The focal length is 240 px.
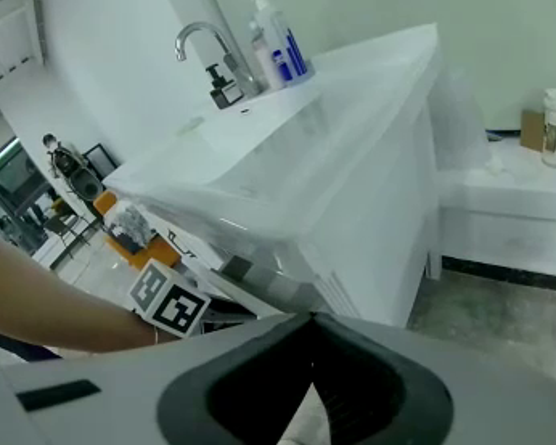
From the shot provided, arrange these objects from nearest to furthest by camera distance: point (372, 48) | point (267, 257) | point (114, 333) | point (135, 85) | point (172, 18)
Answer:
point (267, 257), point (114, 333), point (372, 48), point (172, 18), point (135, 85)

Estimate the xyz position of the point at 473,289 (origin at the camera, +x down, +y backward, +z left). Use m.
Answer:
(0.254, -0.669, -0.659)

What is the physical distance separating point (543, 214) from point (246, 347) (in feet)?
2.396

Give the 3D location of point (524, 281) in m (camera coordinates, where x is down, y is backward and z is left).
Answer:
(0.227, -0.556, -0.800)

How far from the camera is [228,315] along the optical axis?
378mm

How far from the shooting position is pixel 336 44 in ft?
1.991

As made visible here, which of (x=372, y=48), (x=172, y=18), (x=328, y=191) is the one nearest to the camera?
(x=328, y=191)

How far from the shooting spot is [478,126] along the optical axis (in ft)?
1.372

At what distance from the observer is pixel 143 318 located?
0.923ft

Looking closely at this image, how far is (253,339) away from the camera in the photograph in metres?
0.089

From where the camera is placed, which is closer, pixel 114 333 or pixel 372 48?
pixel 114 333

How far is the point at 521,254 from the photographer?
50.8 cm

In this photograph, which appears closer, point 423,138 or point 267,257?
point 267,257

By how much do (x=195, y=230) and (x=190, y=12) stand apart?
2.920 ft

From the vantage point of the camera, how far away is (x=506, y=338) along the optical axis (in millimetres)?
518

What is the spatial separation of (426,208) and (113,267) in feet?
9.227

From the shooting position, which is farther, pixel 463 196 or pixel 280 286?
pixel 463 196

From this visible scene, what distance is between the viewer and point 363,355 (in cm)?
7.6

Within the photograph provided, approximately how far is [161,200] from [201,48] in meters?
0.757

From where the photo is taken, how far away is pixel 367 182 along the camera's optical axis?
6.45 inches

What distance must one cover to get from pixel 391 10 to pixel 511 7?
1.001ft

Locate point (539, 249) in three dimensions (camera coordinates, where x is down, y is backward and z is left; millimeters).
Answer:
(103, -456, -728)

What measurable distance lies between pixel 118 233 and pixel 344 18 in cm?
134.9
